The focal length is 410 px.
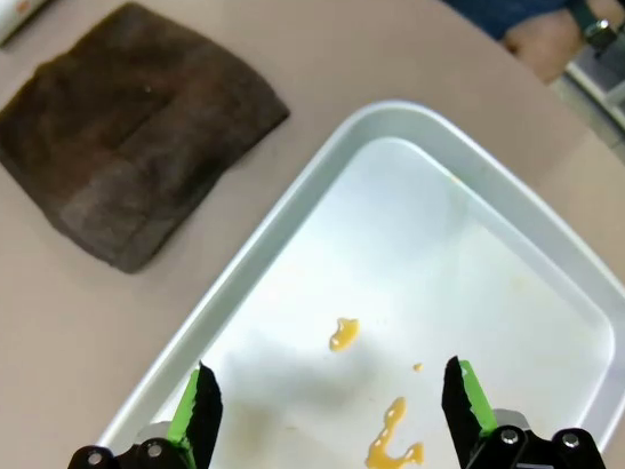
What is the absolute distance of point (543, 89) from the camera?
1.016 feet

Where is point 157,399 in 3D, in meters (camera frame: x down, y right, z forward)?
(0.092, -0.088, 0.211)

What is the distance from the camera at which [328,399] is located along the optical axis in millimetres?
236

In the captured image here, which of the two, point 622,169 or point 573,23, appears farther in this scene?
point 573,23

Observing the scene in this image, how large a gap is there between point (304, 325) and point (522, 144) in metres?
0.216

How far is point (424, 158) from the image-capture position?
0.900ft

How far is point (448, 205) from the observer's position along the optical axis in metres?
0.271

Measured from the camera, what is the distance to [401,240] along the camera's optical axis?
0.857ft

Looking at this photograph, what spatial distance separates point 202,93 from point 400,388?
0.222m

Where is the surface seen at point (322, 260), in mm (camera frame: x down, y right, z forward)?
(15, 6, 252)

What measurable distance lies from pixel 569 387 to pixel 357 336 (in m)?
0.175

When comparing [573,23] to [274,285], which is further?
[573,23]

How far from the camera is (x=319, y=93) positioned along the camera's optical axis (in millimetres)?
277

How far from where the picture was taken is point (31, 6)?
0.810 feet

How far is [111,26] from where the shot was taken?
262 mm

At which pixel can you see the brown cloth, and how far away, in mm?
(133,132), 237 mm

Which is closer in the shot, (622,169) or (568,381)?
(568,381)

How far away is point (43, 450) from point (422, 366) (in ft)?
0.834
